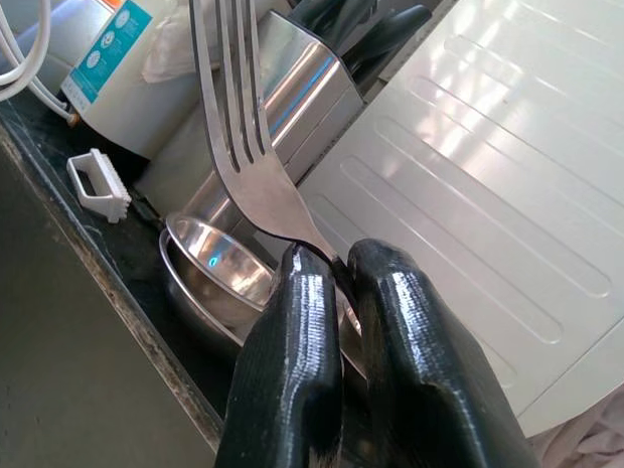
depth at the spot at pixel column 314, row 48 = 36.5 cm
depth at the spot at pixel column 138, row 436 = 23.2 cm
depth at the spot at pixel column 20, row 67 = 29.3 cm
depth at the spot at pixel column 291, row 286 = 7.1 cm
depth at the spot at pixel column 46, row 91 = 37.8 cm
